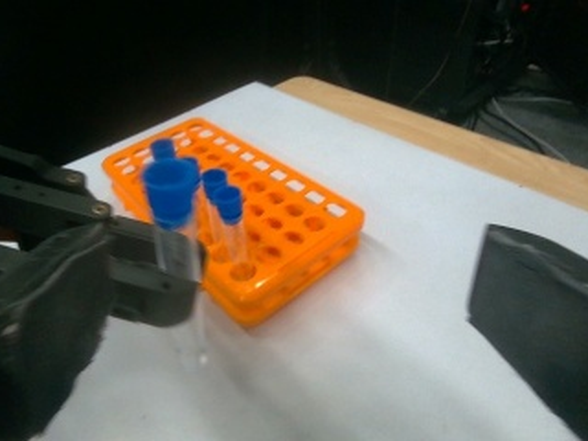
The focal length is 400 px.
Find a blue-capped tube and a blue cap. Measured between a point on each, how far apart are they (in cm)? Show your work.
Blue-capped tube: at (228, 193), depth ≈ 22.7 cm
Blue cap: at (169, 175), depth ≈ 12.5 cm
Offset in the image plane ≈ 1.3 cm
Depth offset = 22.7 - 12.5 = 10.2 cm
Distance = √(offset in the image plane² + depth offset²) = √(1.3² + 10.2²) = 10.3 cm
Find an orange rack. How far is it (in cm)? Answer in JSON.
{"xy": [302, 221], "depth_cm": 30.1}
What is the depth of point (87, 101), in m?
1.031
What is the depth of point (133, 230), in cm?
15.4
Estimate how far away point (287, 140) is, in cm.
48.4
